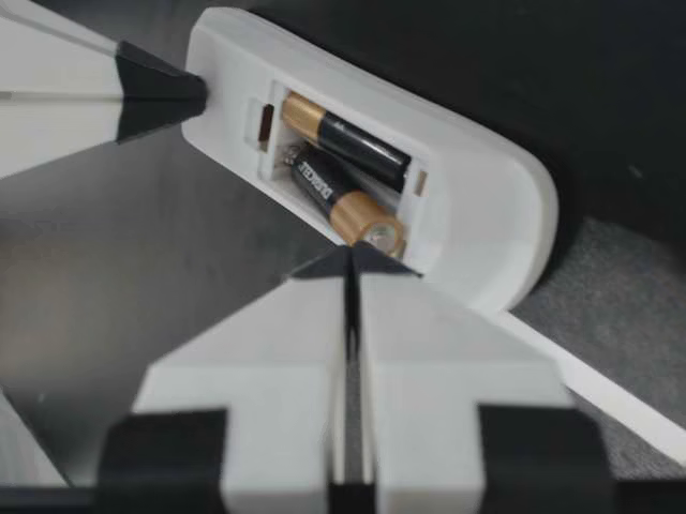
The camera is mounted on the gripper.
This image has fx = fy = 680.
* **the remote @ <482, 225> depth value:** 0.169 meters.
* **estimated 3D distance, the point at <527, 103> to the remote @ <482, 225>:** 0.034 meters.
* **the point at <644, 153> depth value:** 0.155 meters.
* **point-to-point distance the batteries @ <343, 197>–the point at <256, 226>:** 0.084 meters.
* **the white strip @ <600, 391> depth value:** 0.176 meters.
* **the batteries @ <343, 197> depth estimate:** 0.186 meters.
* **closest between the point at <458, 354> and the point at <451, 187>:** The point at <458, 354>.
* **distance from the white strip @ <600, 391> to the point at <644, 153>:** 0.062 meters.
